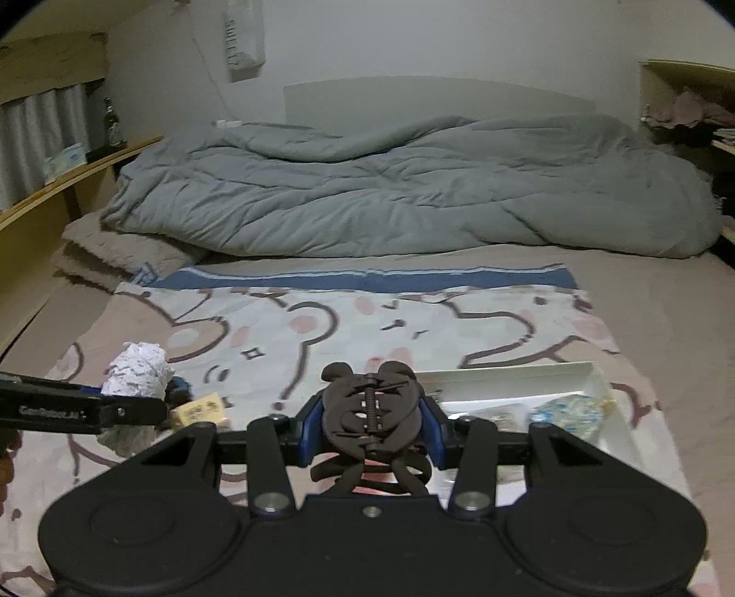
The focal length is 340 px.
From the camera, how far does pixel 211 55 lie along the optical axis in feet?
2.908

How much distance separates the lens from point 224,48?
0.874 metres

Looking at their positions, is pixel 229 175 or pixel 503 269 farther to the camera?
pixel 229 175

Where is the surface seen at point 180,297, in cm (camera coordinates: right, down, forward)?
(-38.5, -4.3, 59.9)

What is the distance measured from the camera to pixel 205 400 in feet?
1.247

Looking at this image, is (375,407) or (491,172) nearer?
(375,407)

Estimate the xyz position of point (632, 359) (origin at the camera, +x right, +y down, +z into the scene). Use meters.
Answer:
(0.400, 0.063, 0.420)

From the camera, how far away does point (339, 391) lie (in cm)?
13.2

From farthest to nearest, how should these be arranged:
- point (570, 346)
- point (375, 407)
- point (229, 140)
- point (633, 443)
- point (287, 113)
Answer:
point (287, 113) → point (229, 140) → point (570, 346) → point (633, 443) → point (375, 407)

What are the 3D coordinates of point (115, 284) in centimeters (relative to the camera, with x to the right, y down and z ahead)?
(-65.0, -8.8, 67.2)

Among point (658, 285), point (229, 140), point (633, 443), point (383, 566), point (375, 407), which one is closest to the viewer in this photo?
point (383, 566)

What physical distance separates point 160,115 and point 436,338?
1.415 m

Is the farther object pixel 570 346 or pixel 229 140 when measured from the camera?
pixel 229 140

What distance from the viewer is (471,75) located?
928 millimetres

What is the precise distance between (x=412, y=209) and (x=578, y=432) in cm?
57.9

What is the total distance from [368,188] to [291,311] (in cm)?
42.4

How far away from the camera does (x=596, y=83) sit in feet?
2.805

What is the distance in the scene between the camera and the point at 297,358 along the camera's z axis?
47.2 cm

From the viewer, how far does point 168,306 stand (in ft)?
1.920

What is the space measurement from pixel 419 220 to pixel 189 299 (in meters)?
0.509

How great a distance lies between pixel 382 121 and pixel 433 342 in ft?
2.960

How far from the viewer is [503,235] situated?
0.720m

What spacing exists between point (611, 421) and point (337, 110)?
117.8 cm
